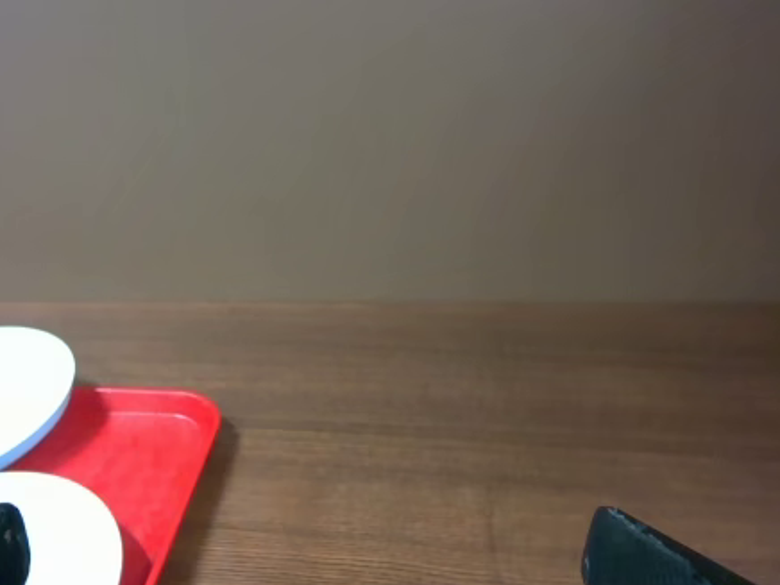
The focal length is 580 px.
The tray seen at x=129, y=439 - right of the hand or not? Return a boolean. Answer: False
How far off is the tray from whoever took this picture (cm)? Answer: About 41.5 cm.
